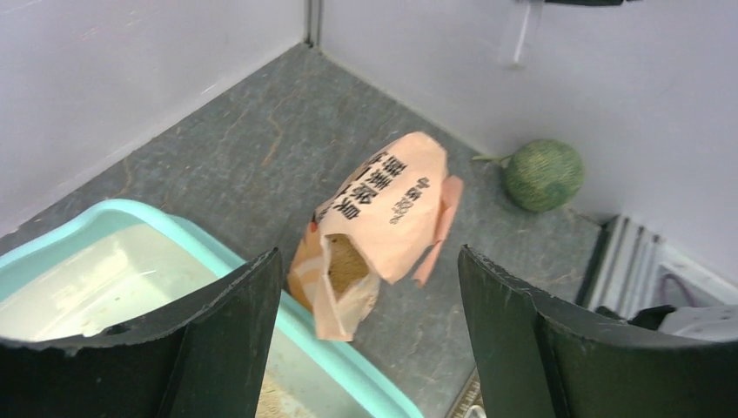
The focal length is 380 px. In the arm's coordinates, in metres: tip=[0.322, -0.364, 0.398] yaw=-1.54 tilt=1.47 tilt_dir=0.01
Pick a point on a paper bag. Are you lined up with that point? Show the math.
Paper bag: pixel (385, 218)
Where the gripper would land if lowered straight down: (330, 376)
Gap right in the picture ≈ 0.045 m
Gap up in the picture ≈ 0.143 m
Picture right, in the arm's axes = (cos(yaw), sin(yaw)) = (cos(-1.54), sin(-1.54)) = (0.031, -1.000)
Picture up, in the arm's axes = (-sin(yaw), cos(yaw)) = (1.000, 0.031)
Move = gap right · picture right + gap up · picture up = 0.045 · (0.031, -1.000) + 0.143 · (1.000, 0.031) = (0.144, -0.041) m
Target = tip + move = (0.322, -0.364) + (0.144, -0.041) = (0.466, -0.405) m
Distance to move = √(0.144² + (-0.041)²) = 0.150 m
Lined up (within 0.02 m)? 0.150 ≥ 0.02, so no
